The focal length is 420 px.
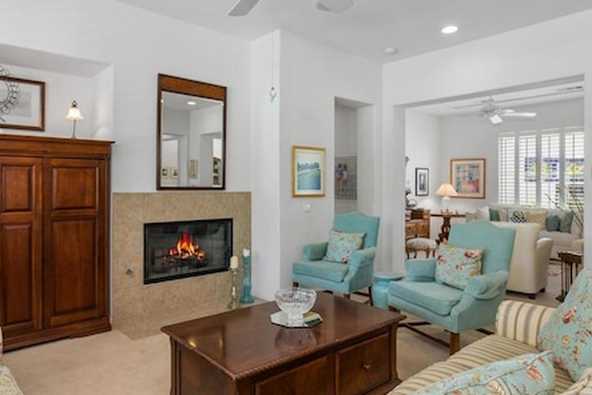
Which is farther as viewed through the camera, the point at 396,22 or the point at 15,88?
the point at 396,22

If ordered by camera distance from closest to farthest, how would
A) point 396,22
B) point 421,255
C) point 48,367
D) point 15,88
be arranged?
point 48,367 < point 15,88 < point 396,22 < point 421,255

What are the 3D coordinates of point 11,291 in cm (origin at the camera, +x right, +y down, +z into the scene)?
(-226, 74, 328)

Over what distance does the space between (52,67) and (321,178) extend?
3.10 metres

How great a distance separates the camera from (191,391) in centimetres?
233

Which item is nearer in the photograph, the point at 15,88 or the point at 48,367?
the point at 48,367

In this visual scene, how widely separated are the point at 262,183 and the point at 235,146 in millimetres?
543

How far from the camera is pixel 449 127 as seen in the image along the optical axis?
385 inches

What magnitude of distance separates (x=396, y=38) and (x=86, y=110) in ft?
11.6

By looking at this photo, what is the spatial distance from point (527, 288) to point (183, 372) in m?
4.18

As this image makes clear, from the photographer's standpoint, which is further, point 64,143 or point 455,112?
point 455,112

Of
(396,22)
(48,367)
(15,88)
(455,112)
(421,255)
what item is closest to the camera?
(48,367)

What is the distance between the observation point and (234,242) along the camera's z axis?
16.0ft

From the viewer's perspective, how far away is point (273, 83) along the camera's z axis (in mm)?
4683

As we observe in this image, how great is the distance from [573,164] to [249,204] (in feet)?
21.4

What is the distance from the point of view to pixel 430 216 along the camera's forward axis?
938cm

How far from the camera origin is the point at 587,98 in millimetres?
4223

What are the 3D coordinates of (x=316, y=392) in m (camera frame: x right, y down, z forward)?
(0.10, 1.02, 2.29)

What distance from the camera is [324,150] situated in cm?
516

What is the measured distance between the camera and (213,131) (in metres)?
4.68

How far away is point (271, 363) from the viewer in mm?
2055

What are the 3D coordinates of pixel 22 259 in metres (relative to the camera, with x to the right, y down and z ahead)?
(-2.21, 0.50, 3.32)

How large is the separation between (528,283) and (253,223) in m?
3.21
